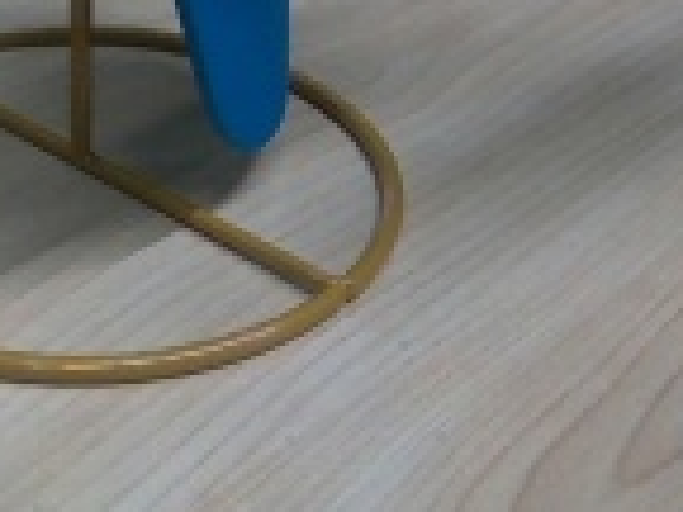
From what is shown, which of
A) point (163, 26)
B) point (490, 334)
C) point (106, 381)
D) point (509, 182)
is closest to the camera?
point (106, 381)

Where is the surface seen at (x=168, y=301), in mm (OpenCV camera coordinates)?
(-38, 10, 219)

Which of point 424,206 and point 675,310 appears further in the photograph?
point 424,206

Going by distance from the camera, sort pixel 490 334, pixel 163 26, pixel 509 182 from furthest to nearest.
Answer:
pixel 163 26
pixel 509 182
pixel 490 334

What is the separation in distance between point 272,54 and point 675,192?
0.414ft

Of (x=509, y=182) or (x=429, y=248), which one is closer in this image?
(x=429, y=248)

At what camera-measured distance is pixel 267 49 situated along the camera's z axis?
21.2cm

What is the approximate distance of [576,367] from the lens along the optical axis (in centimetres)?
22.3

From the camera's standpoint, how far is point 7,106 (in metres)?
0.269

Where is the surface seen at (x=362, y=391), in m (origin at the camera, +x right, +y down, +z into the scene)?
(0.003, 0.026, 0.207)

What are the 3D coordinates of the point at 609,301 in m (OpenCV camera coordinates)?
(0.057, 0.010, 0.243)

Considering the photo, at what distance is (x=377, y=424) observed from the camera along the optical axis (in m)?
0.200

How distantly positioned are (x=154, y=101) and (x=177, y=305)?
0.094 m

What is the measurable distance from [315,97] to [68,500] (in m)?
0.160

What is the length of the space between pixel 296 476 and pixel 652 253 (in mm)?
118

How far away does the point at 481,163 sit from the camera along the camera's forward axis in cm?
28.7

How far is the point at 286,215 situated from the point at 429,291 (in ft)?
0.130

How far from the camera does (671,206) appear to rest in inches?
11.10

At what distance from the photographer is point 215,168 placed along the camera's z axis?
0.265 metres

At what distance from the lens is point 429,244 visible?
25.2 centimetres

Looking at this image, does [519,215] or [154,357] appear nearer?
[154,357]

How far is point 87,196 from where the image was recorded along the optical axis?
246 mm

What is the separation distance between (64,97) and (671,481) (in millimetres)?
182
